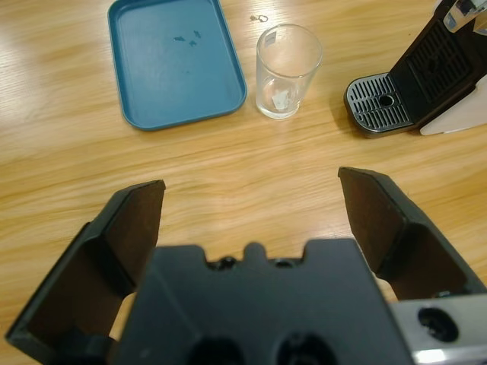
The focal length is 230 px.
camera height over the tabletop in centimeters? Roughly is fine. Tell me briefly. It's 28 centimetres up.
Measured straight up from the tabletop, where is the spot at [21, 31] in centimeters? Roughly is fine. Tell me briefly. Its height is 0 centimetres.
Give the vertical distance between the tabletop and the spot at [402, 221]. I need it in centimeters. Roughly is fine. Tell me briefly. Its height is 21 centimetres.
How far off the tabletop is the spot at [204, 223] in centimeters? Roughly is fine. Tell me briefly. It's 0 centimetres up.
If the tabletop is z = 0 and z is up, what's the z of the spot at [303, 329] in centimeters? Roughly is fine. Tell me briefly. Its height is 24 centimetres.
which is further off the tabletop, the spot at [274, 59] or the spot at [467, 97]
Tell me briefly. The spot at [467, 97] is higher.
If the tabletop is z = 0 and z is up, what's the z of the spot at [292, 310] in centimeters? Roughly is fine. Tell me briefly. Its height is 24 centimetres.
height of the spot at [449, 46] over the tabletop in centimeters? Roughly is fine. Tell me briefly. Its height is 11 centimetres.
